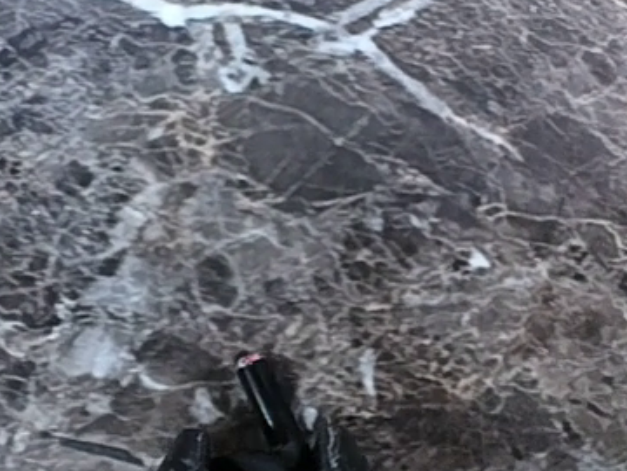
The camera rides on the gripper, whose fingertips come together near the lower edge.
The marble at (391,60) is the target. How far do I shift sideways and vertically to align? -> right: 1.2 inches, then up: 1.9 inches
From the fingertips, how far forward (along the gripper axis) is the marble at (391,60)? -> about 2.7 inches
